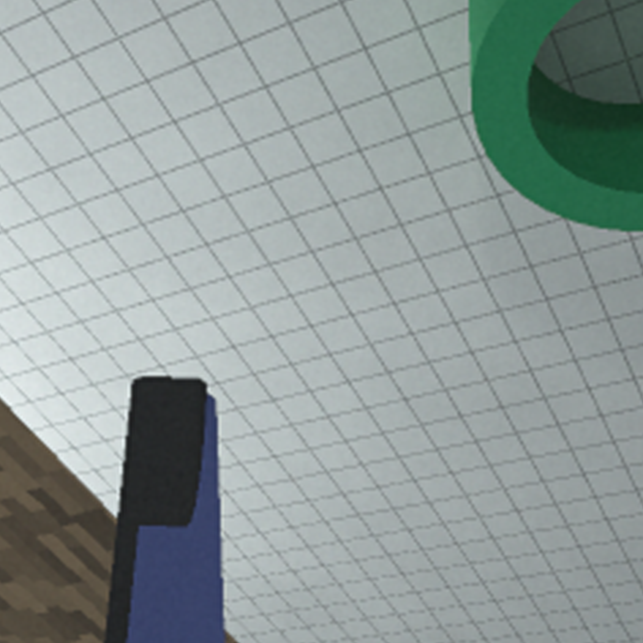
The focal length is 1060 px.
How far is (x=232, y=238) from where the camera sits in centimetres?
41.9

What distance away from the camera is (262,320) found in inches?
17.77

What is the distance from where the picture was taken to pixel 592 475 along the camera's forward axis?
50.7 centimetres

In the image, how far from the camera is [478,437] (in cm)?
49.4

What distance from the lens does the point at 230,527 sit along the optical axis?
56.8 centimetres

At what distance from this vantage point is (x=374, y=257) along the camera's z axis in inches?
16.55

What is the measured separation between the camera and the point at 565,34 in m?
0.344

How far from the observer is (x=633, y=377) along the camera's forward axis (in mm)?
457

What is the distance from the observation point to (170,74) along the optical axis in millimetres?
366
